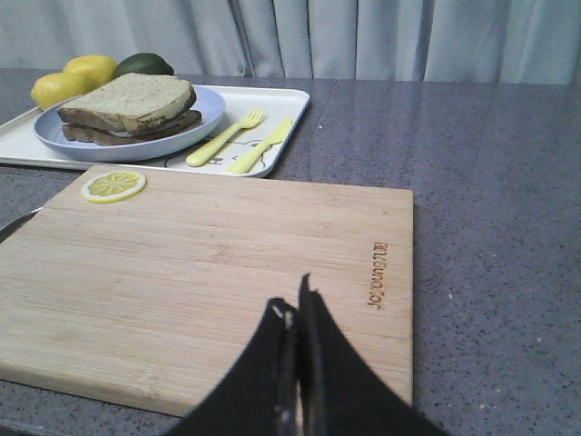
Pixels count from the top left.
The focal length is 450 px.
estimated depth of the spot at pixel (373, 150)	51.7cm.
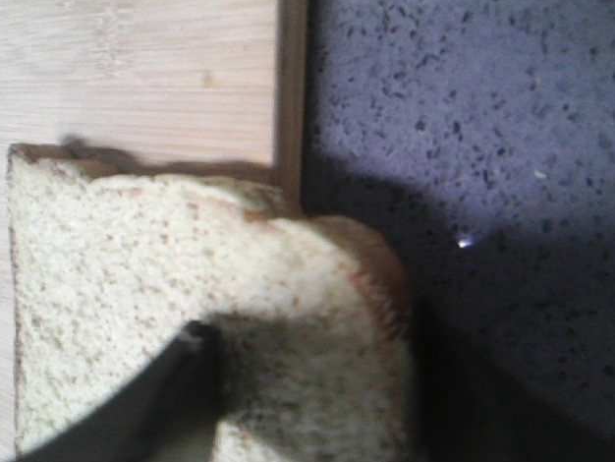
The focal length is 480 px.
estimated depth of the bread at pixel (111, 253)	14.3cm.
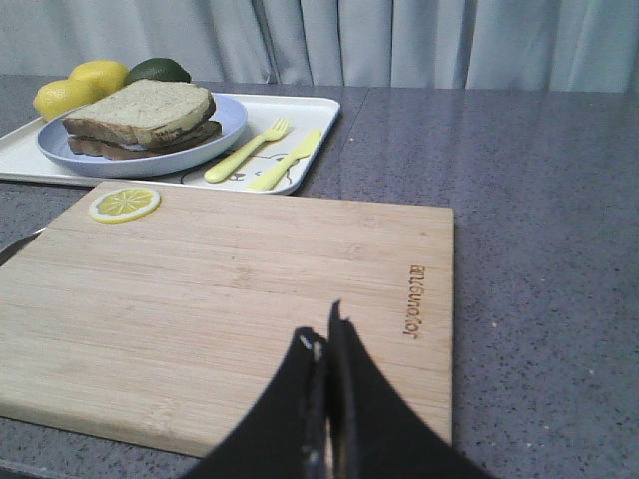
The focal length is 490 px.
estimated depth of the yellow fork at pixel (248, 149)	53.8cm.
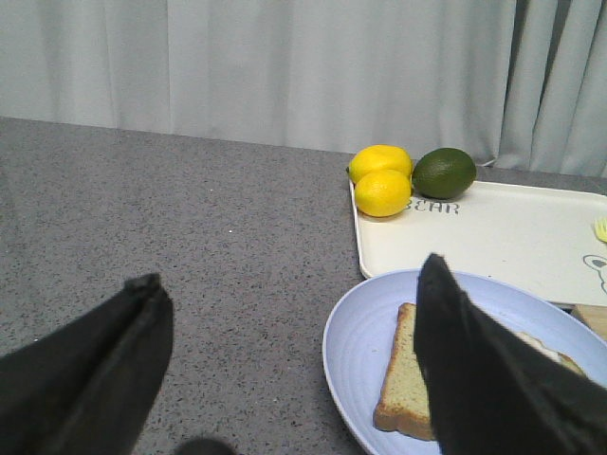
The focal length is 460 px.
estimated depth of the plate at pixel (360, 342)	37.1cm.
